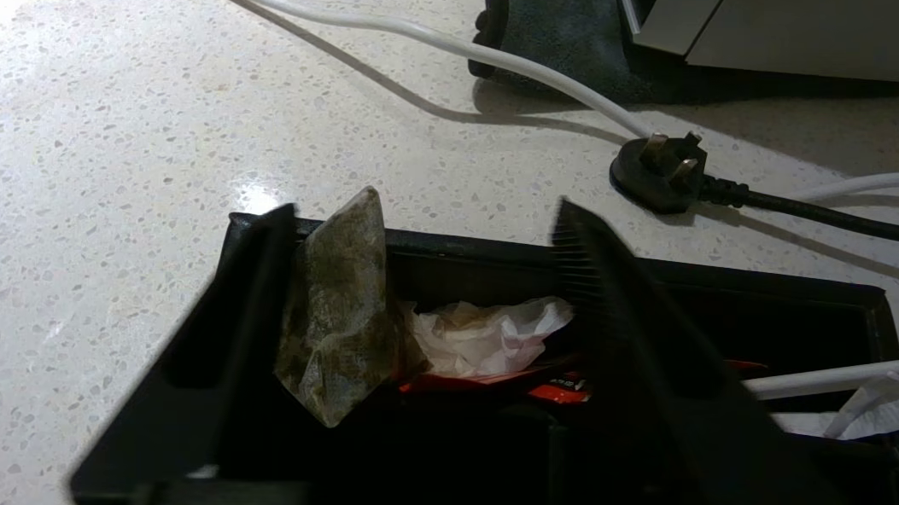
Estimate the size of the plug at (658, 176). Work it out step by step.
True span ≈ 3.6 cm
Opposite edges: (657, 134), (659, 213)
Apparent span = sqrt((659 - 657)^2 + (213 - 134)^2) = 79 px
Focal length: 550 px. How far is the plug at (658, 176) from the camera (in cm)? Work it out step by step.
Distance = focal length * true span / apparent span = 550 * 3.6 / 79 = 25.1 cm
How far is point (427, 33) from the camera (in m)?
0.252
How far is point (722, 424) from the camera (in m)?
0.071
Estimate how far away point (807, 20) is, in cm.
25.0
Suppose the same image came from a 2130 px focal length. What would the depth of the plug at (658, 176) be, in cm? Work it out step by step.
Distance = focal length * true span / apparent span = 2130 * 3.6 / 79 = 97.1 cm
